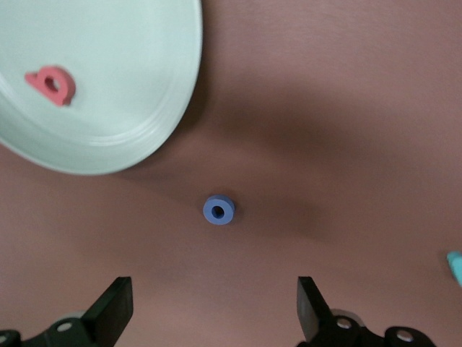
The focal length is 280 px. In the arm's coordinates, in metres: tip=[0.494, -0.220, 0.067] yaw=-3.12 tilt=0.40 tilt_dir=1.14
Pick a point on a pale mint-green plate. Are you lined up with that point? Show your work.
Pale mint-green plate: at (131, 53)
Spot straight below the gripper: (235, 216)
Offset right in the picture ≈ -0.069 m
Offset up in the picture ≈ 0.122 m
Picture right, in the arm's axes = (cos(yaw), sin(yaw)) = (cos(-3.12), sin(-3.12)) = (-1.000, -0.022)
Picture up, in the arm's axes = (-sin(yaw), cos(yaw)) = (0.022, -1.000)
Move = offset right × picture right + offset up × picture up = -0.069 × (-1.000, -0.022) + 0.122 × (0.022, -1.000) = (0.072, -0.120) m
New position = tip + move = (0.494, -0.220) + (0.072, -0.120) = (0.566, -0.340) m
Distance to move = √(0.072² + (-0.120)²) = 0.140 m
Lined up (within 0.02 m)? 0.140 ≥ 0.02, so no
